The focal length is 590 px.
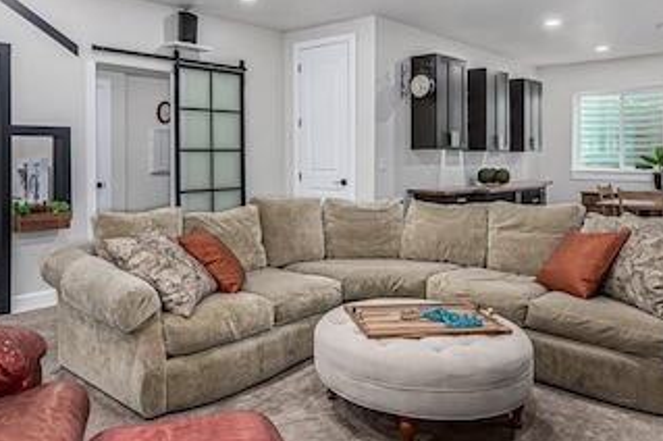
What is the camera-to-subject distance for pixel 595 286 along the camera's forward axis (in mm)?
3336

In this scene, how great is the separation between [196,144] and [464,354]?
156 inches

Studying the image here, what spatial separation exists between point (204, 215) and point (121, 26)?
2304mm

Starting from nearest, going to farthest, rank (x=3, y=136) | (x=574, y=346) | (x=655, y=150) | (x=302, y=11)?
(x=574, y=346) < (x=3, y=136) < (x=302, y=11) < (x=655, y=150)

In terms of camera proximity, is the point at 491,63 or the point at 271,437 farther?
the point at 491,63

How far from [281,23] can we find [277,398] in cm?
431

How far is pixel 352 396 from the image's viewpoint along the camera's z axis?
2.58 m

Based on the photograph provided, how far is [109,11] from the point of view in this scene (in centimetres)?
490

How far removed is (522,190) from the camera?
767 centimetres

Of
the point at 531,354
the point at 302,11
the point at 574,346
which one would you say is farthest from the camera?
the point at 302,11

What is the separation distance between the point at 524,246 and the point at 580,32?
396 cm

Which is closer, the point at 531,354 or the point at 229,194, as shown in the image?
the point at 531,354

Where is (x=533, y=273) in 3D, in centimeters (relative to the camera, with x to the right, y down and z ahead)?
(126, 32, 389)

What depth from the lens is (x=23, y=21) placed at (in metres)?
4.33

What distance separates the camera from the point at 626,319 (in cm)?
304

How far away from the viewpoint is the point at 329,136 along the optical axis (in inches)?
246

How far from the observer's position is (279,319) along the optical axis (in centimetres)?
334

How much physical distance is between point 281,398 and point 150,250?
1006 mm

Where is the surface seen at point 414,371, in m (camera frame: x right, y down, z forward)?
(0.32, 0.59, 2.45)

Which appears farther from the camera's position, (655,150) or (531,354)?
(655,150)

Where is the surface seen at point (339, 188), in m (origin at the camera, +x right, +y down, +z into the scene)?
(0.07, -0.35, 6.21)

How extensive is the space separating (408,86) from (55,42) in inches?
141

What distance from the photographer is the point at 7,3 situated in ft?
13.8
